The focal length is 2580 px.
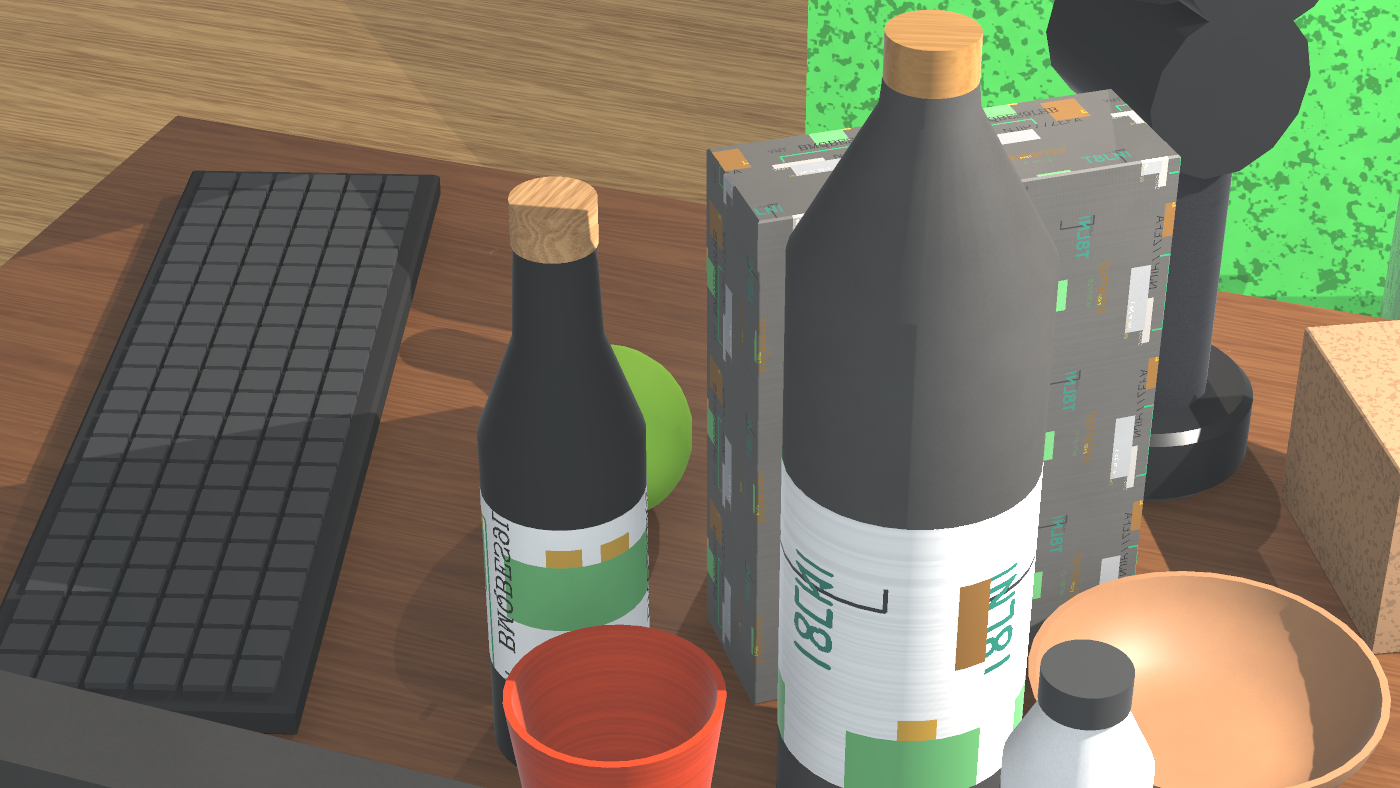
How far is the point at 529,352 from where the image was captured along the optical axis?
0.88m

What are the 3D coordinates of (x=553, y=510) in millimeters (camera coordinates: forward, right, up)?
(899, -51, -41)

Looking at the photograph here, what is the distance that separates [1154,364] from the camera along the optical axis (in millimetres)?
974

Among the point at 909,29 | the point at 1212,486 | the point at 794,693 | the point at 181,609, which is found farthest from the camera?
the point at 1212,486

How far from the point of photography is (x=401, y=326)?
1.23 meters

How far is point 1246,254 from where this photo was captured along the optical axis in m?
2.19

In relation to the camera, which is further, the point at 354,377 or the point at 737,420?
the point at 354,377

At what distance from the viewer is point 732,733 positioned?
3.242 ft

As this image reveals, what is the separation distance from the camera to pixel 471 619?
104.8 cm

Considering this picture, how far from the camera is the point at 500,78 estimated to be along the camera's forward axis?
132.81 inches

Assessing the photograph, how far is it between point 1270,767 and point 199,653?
1.349 ft

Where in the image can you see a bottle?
(912, 436)

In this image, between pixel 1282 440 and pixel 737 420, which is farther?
pixel 1282 440

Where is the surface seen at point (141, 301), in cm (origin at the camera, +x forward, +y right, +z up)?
(123.4, -26.7, 4.4)

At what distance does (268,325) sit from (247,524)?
162 mm

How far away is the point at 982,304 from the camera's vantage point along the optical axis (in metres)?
0.80

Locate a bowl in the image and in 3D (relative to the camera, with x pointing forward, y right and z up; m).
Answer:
(1233, 679), at (1.005, 0.208, -0.111)

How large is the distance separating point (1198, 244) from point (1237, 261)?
45.56 inches

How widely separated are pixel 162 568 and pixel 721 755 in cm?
24.8
